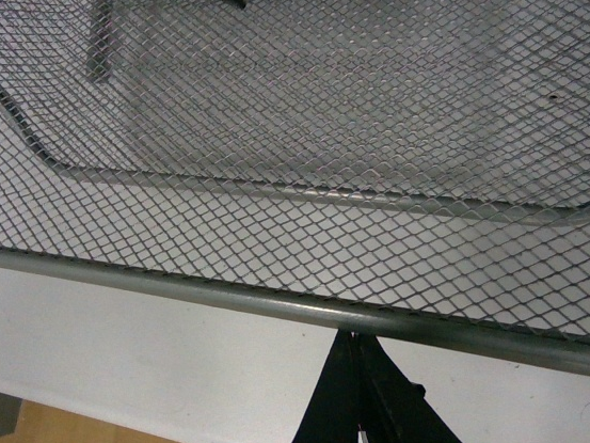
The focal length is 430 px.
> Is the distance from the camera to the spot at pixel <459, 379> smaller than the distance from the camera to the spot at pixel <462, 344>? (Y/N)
N
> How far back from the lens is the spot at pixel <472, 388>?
16.4 cm
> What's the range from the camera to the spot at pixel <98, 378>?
22.4 cm
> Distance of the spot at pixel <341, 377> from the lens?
7.8 cm
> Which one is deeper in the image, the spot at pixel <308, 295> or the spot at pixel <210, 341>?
the spot at pixel <210, 341>
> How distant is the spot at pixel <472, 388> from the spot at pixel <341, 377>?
11.2 cm
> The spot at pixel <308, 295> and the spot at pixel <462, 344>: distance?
3.2 cm
